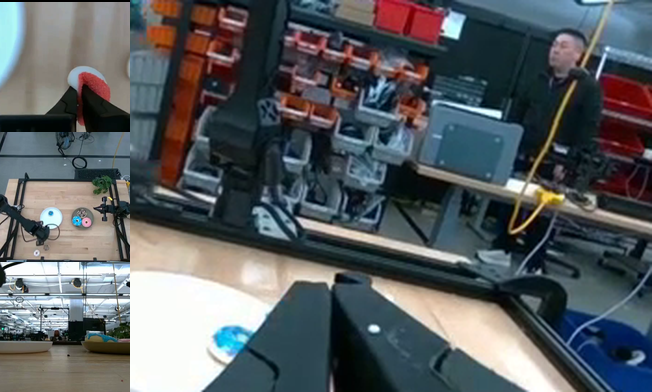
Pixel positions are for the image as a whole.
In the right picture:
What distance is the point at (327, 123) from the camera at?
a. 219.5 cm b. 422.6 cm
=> a
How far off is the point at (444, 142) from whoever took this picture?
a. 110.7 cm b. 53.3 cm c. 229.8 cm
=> c
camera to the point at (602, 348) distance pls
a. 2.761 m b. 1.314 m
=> a
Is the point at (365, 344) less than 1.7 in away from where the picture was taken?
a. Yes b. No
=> b
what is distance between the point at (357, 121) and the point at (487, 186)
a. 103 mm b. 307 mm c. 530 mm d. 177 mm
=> c
